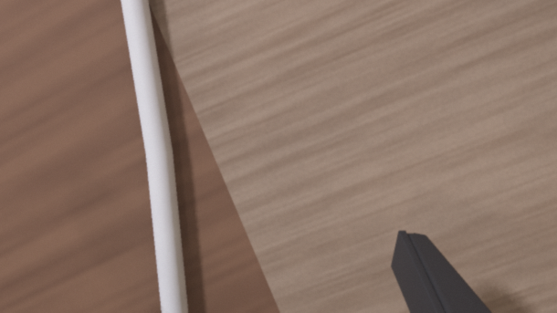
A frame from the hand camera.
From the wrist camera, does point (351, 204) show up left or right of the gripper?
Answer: right
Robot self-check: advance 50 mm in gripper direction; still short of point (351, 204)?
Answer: no
